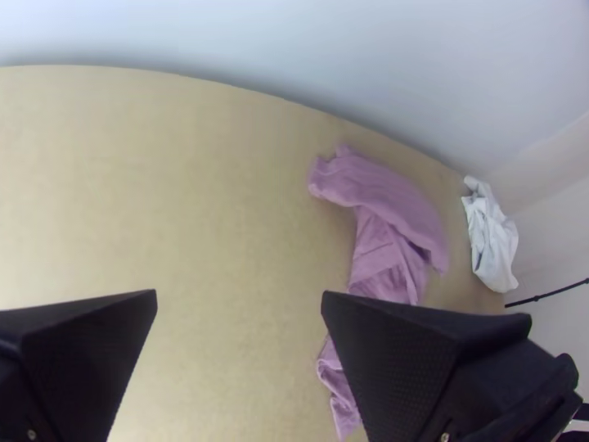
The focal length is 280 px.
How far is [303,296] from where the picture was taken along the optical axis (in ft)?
0.933

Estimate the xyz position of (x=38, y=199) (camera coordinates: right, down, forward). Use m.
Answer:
(-0.225, -0.021, 0.173)

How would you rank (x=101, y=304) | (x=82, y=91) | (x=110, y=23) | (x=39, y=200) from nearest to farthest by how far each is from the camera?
(x=101, y=304)
(x=39, y=200)
(x=82, y=91)
(x=110, y=23)

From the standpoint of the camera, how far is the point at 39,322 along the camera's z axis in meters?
0.037

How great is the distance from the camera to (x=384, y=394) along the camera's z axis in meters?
0.067

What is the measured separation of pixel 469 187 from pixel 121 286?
0.781 m

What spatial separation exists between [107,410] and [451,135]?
0.859 meters

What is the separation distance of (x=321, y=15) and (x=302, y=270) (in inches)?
14.63

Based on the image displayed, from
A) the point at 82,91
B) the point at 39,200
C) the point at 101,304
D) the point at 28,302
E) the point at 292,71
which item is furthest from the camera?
the point at 292,71

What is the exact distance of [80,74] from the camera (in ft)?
0.755

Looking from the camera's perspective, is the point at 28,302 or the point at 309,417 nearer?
the point at 28,302

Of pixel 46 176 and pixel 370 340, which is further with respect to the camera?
pixel 46 176

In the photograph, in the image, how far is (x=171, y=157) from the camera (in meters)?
0.259

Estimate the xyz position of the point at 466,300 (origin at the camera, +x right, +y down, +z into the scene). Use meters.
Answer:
(0.357, 0.153, 0.479)

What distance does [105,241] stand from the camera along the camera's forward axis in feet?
0.655

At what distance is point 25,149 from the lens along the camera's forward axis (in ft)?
0.575

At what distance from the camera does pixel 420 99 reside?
54.8 centimetres

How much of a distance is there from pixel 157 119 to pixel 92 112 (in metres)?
0.074

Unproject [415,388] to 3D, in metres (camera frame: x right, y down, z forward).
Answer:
(0.032, 0.040, 0.057)

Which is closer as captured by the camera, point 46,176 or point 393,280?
point 46,176

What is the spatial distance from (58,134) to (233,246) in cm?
21.7

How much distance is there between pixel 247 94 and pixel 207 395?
0.352 metres

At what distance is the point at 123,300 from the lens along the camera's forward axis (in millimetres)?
71
